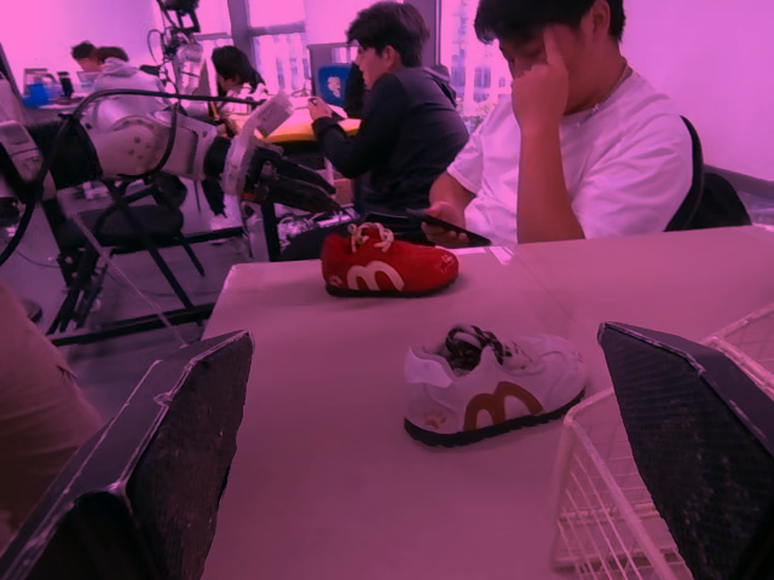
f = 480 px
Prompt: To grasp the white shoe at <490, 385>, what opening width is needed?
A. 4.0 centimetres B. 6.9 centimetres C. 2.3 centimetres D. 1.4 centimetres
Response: B.

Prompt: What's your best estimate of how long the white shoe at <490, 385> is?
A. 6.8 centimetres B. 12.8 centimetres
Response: B.

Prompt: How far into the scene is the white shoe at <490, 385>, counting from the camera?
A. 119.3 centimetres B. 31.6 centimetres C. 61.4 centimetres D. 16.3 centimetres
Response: B.

